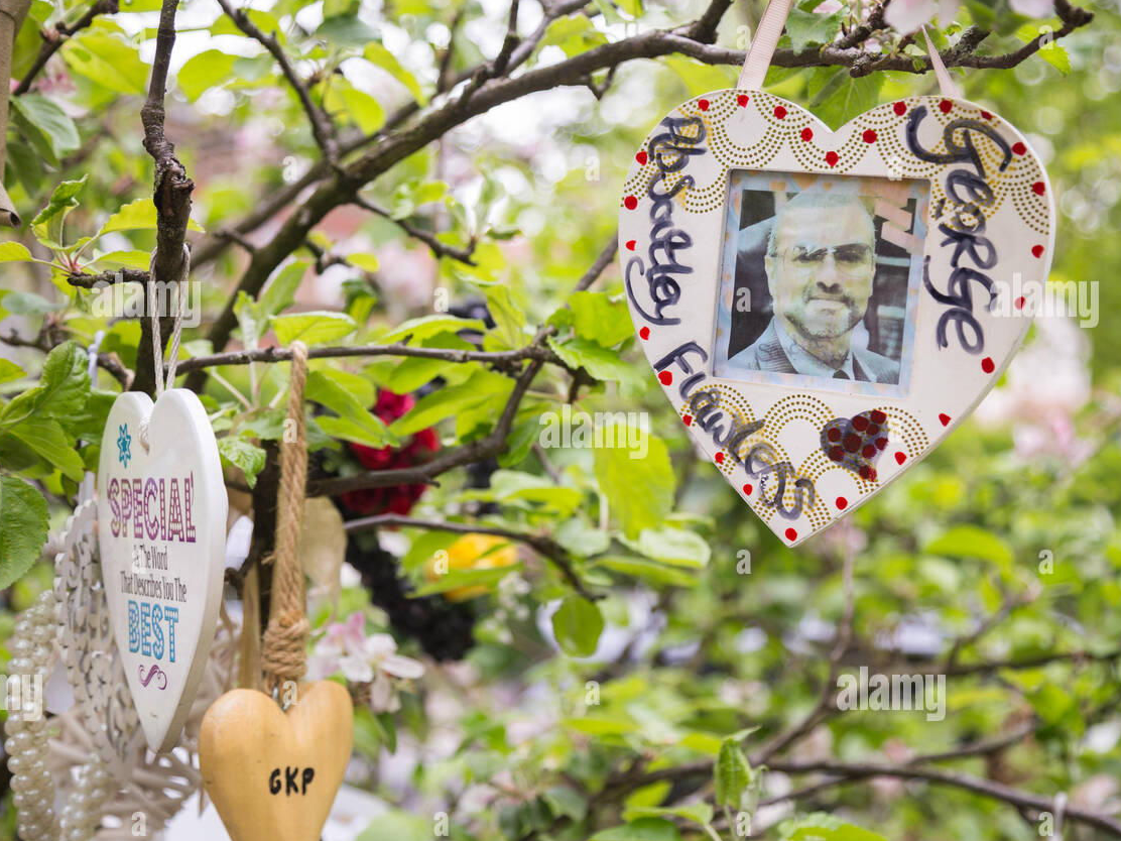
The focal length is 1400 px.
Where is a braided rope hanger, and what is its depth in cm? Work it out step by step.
Location: (286, 550)
Endpoints: (283, 704), (299, 342)
Size in pixels = sqrt((299 - 283)^2 + (704 - 342)^2) = 362 px
Real size: about 12.8 cm
Distance from the camera = focal length * real size / size in pixels = 1400 * 12.8 / 362 = 49.5 cm
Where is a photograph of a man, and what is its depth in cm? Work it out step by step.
Location: (818, 289)
Endpoints: (789, 381), (850, 185)
Size in pixels = sqrt((850 - 789)^2 + (381 - 185)^2) = 205 px
Real size: about 7.0 cm
Distance from the camera = focal length * real size / size in pixels = 1400 * 7.0 / 205 = 47.8 cm
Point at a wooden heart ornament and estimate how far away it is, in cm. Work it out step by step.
Location: (829, 285)
Endpoints: (683, 424), (1009, 124)
Size in pixels = sqrt((1009 - 683)^2 + (424 - 124)^2) = 443 px
Real size: about 15.0 cm
Distance from the camera = focal length * real size / size in pixels = 1400 * 15.0 / 443 = 47.4 cm
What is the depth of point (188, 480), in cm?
44.6
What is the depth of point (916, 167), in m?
0.459
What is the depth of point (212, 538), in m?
0.437
